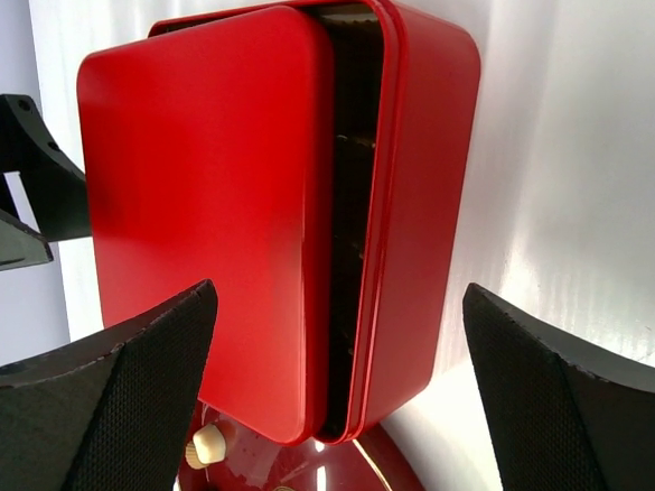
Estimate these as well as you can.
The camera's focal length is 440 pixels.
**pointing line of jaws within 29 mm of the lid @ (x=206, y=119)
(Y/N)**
N

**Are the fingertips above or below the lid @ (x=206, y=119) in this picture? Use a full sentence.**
The fingertips appear below the lid @ (x=206, y=119) in the picture.

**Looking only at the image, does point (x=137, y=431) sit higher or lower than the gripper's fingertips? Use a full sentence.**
Point (x=137, y=431) is lower in the image.

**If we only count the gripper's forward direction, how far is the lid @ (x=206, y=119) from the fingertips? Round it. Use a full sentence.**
Looking down the gripper's axis, the fingertips are behind the lid @ (x=206, y=119) by 3 in.

